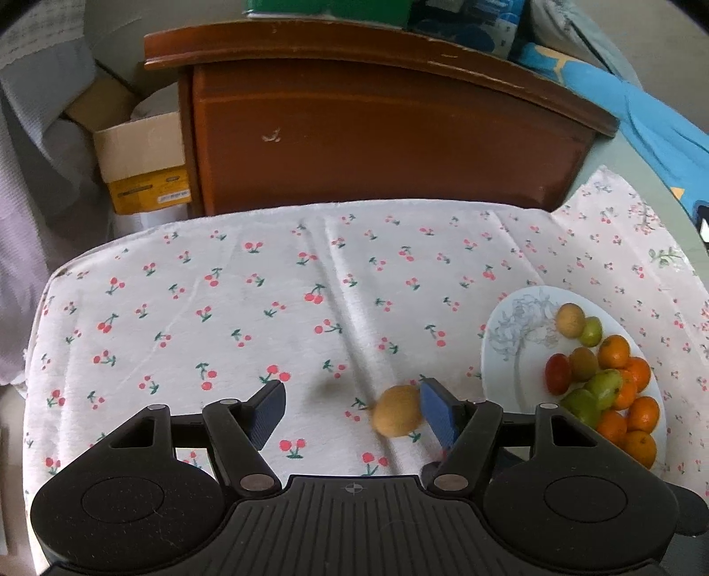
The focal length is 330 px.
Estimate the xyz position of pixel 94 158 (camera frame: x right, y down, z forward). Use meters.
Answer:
(-0.320, -0.181, 0.281)

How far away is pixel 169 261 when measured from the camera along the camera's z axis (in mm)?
224

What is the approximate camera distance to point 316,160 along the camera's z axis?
0.849 ft

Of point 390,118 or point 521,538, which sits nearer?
point 521,538

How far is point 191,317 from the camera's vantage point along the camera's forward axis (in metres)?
0.20

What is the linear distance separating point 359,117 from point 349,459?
243 mm

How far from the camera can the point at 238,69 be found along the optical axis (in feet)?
0.58

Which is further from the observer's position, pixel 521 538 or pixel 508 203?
pixel 508 203

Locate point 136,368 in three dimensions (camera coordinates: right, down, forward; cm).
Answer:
(-13.4, 3.8, 16.9)

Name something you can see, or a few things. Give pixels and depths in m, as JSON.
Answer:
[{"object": "tan round fruit", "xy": [395, 417], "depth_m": 0.160}, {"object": "cherry-print cloth", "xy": [222, 310], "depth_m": 0.207}]

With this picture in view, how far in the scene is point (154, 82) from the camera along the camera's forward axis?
1.381 ft

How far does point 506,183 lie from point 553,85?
0.13 m

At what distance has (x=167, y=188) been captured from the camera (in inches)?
14.06

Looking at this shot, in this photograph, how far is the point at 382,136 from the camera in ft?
0.83

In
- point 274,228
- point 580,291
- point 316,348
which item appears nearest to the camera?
point 316,348

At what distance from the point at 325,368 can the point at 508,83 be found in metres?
0.27

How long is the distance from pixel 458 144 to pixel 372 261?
0.15 meters

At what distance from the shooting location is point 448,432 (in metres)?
0.11
